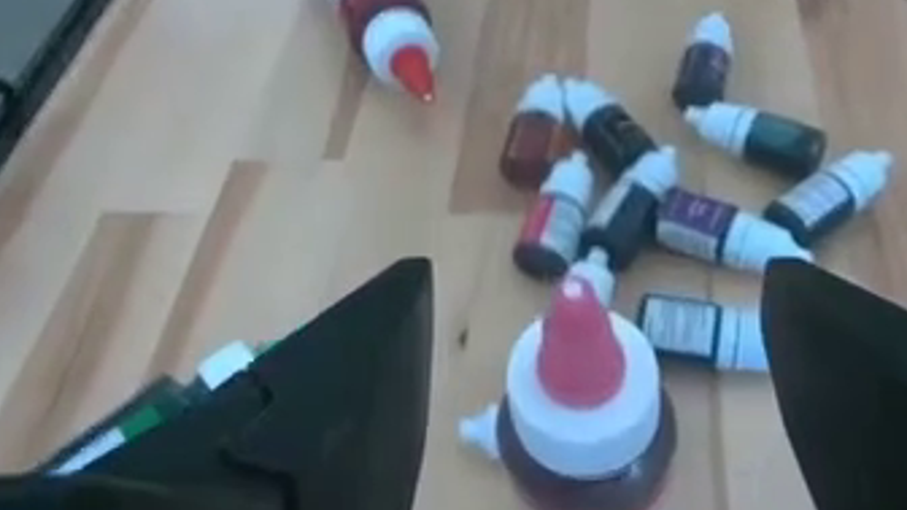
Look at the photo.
1. Which of the red cap seen at x=581, y=360 or the small red-capped food coloring bottle seen at x=379, y=4 would a right-to-left scan of the image pass over second?
The small red-capped food coloring bottle
2. If the robot finishes with the red cap seen at x=581, y=360 and moves on to the small red-capped food coloring bottle seen at x=379, y=4, is its sideways motion in the image to the right or left?
Left
